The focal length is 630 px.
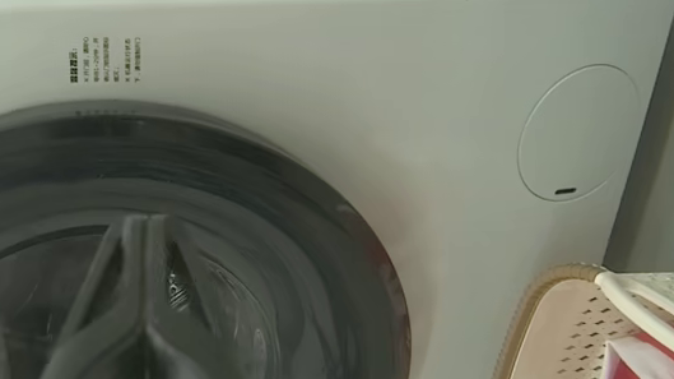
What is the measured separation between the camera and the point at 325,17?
0.439 m

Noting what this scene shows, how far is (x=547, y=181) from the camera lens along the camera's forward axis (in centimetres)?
55.7

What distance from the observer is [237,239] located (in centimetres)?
46.2

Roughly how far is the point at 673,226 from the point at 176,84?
16.56 inches

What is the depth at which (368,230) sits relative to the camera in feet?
1.568

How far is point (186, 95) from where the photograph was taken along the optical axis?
16.31 inches

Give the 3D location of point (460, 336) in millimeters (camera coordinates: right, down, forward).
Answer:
(102, 127, 583)

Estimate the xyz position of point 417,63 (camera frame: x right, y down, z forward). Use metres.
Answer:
(0.052, -0.088, 0.476)

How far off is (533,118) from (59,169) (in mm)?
353

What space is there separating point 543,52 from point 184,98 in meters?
0.266

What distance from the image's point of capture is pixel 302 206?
1.468 feet

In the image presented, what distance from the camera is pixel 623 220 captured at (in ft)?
2.067

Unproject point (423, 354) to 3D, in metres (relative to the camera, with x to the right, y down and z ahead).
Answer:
(0.071, 0.142, 0.575)

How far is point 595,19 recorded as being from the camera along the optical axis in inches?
20.51

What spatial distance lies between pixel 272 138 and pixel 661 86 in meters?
0.336

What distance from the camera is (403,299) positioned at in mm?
515

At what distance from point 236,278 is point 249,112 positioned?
133mm

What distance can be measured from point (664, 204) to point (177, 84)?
416mm
